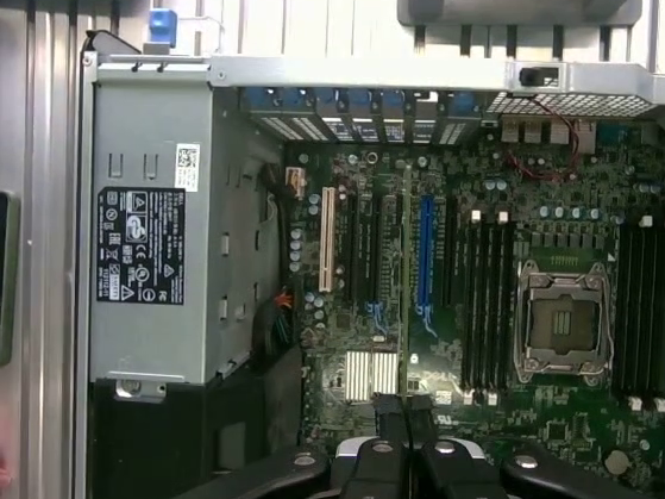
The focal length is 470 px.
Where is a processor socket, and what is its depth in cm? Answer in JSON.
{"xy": [562, 331], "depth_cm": 38.5}
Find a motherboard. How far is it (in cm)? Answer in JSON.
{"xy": [490, 276], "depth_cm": 38.9}
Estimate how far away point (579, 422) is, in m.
0.389
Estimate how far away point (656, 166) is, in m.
0.382
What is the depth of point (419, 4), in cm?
38.8
